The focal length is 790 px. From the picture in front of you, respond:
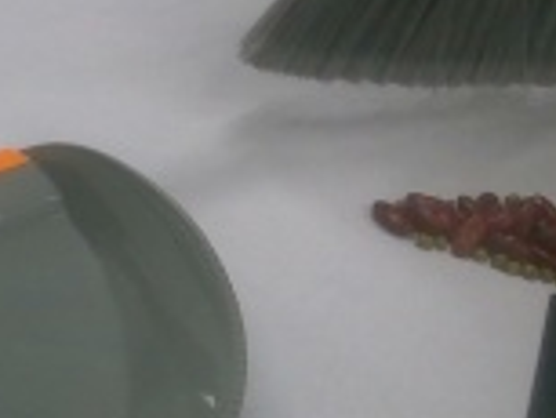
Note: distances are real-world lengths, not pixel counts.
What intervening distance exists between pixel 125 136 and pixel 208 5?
0.125m

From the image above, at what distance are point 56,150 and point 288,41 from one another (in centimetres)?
9.8

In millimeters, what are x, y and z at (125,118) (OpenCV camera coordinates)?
(-57, -34, 293)

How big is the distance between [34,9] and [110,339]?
20.2 centimetres

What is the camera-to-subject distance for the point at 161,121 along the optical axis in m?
0.296

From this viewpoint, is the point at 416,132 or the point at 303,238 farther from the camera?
the point at 416,132

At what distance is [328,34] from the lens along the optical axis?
0.980 feet

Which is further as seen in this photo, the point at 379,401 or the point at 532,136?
the point at 532,136

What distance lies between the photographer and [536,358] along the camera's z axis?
0.786ft

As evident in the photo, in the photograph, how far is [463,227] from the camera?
0.283m

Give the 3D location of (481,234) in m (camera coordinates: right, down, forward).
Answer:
(0.065, 0.009, 0.281)

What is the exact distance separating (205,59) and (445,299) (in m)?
0.151

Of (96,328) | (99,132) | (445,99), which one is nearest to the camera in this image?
(96,328)

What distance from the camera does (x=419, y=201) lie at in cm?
28.8

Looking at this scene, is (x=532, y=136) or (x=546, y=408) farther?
(x=532, y=136)

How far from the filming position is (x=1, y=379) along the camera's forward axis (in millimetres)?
183

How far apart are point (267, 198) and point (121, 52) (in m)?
0.106

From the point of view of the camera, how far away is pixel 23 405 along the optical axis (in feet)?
0.588

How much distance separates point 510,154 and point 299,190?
0.309ft

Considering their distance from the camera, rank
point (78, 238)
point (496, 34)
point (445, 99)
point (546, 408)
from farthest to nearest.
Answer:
point (445, 99)
point (496, 34)
point (78, 238)
point (546, 408)

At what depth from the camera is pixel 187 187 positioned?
0.875ft

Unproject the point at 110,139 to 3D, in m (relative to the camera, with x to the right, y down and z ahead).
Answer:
(-0.060, -0.025, 0.279)

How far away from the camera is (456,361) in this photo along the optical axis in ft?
0.758
